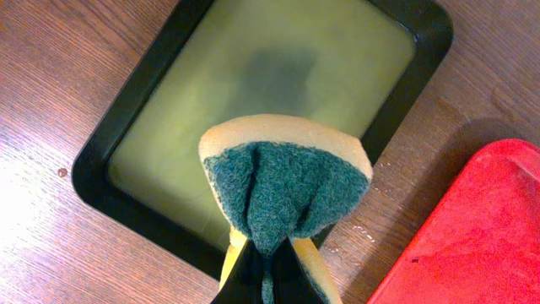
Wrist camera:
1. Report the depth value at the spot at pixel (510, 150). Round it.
26cm.
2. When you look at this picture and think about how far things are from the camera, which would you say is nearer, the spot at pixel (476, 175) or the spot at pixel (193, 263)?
The spot at pixel (193, 263).
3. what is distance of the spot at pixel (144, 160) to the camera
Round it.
23cm.
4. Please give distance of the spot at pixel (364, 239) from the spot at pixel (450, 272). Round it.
10cm.
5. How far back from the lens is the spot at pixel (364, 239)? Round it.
26cm.
